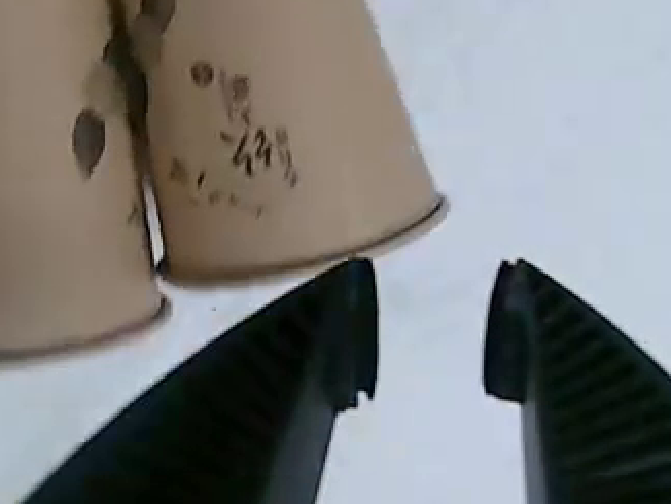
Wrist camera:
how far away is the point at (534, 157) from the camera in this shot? 28.7cm
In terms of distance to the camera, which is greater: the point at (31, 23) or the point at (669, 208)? the point at (669, 208)
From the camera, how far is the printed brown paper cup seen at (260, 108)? 20.9cm
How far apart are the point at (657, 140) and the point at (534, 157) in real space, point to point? 4.4cm
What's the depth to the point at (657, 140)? 29.4cm
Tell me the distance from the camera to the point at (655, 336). 31.5cm
